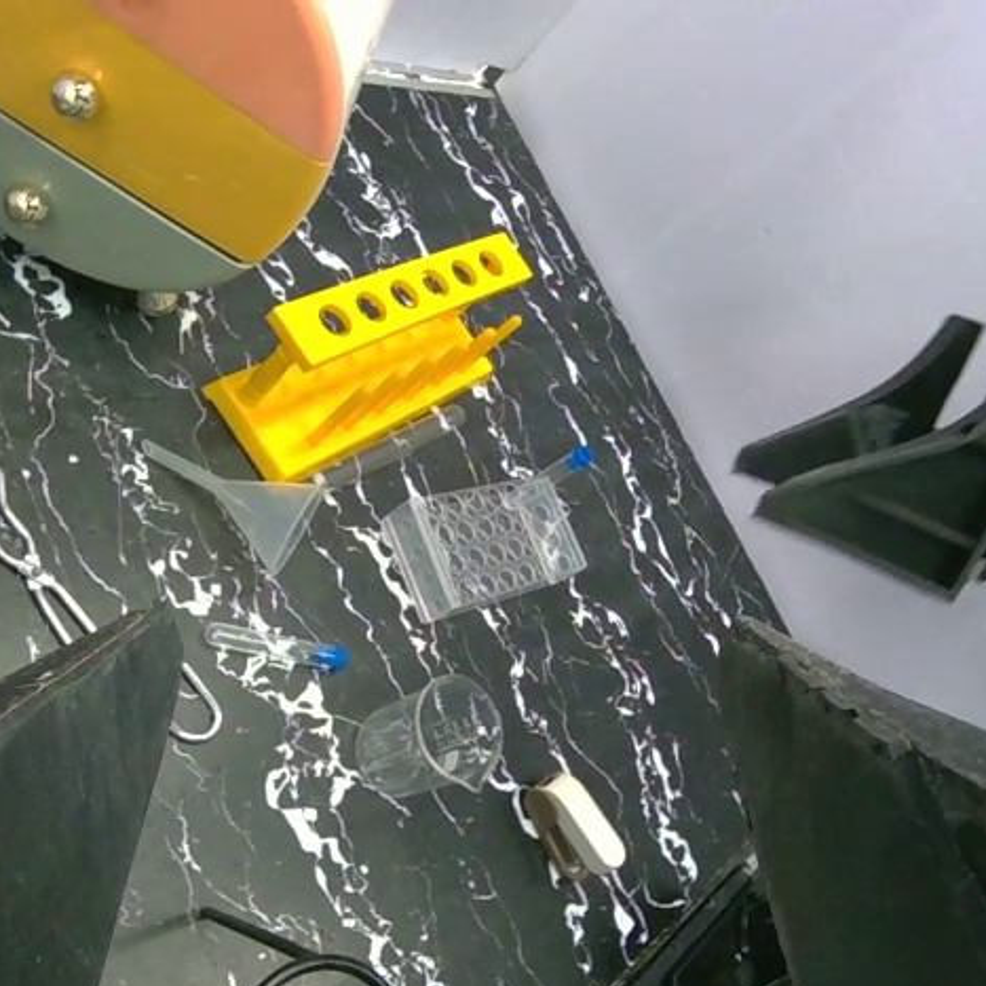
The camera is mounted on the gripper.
[request] What is the forward (approach-axis) distance from the jaw tips to the funnel at x=269, y=507?
[reply] 259mm
[request] How far left/right must the TCP travel to sit in line with the funnel at x=269, y=507?
[reply] 105mm to the left
